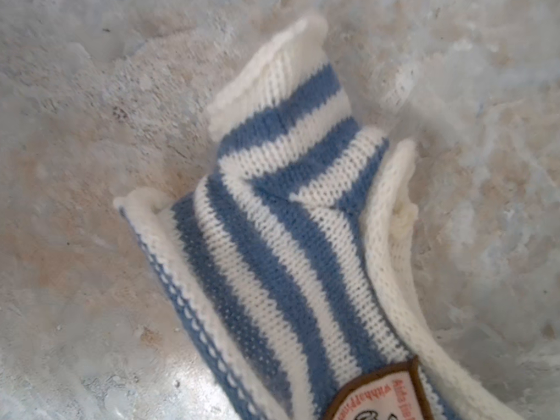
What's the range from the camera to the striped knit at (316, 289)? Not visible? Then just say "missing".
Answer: 12.0 cm
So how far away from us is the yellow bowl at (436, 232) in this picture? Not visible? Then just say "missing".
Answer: missing
